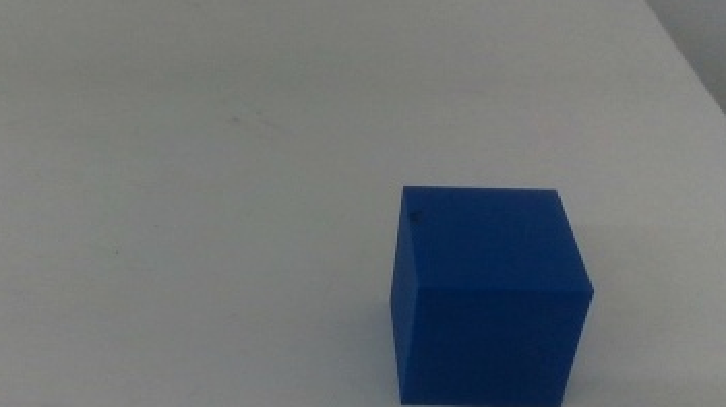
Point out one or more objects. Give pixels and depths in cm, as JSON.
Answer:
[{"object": "blue cube", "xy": [489, 296], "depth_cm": 27.7}]

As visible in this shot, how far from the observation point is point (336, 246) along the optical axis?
37.0 centimetres

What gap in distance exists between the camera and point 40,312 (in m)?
0.325

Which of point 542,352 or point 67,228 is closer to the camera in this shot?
point 542,352

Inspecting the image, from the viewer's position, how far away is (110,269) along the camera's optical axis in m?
0.347

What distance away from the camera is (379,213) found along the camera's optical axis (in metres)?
0.389

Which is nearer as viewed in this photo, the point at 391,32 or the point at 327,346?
the point at 327,346

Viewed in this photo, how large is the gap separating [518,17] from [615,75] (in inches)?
2.94

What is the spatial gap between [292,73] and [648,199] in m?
0.181

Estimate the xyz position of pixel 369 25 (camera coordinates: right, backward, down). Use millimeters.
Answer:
(3, -528, -99)

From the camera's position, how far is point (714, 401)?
32.1 cm

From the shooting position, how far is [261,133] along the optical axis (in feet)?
1.409

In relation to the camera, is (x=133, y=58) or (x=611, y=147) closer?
(x=611, y=147)

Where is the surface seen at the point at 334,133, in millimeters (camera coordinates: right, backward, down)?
(-13, -434, -33)

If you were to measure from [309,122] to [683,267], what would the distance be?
0.570 feet

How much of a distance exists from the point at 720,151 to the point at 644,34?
4.85 inches

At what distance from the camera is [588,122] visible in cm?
45.9

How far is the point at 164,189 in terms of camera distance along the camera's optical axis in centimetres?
39.0
